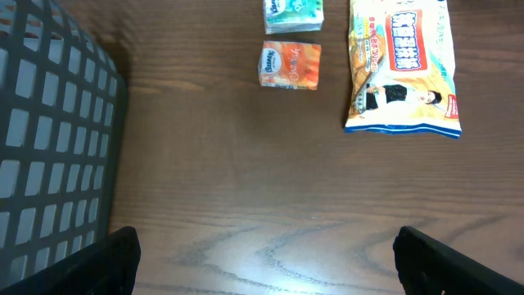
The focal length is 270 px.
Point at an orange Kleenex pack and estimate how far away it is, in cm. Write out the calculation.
Pixel: (290, 58)
Edges: (259, 62), (319, 67)
Size in the image = sqrt((319 - 259)^2 + (67 - 62)^2) = 60 px
Physical size: about 7.3 cm
Distance = focal length * physical size / size in the image = 270 * 7.3 / 60 = 32.9 cm
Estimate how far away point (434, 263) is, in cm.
7.1
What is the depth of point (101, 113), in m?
0.284
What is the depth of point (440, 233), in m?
0.320
